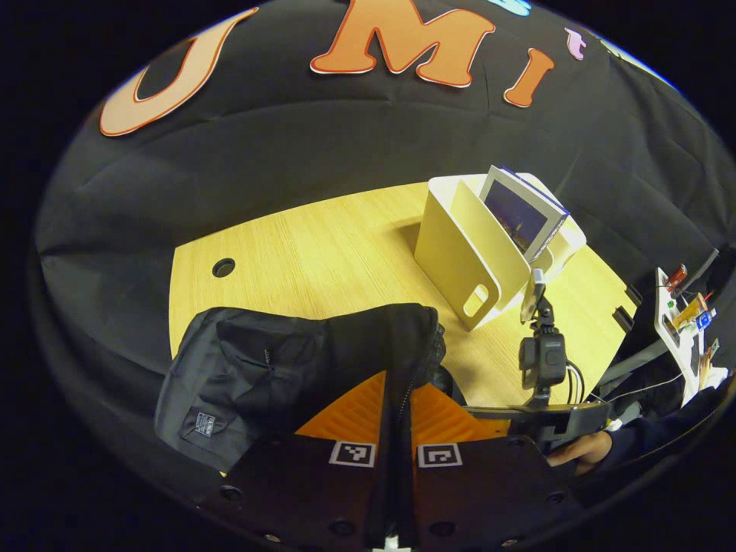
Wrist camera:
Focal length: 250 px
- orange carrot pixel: Not found.
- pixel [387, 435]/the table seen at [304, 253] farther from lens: table seen at [304, 253]
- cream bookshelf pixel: [461, 257]
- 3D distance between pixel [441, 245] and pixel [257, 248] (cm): 40.0
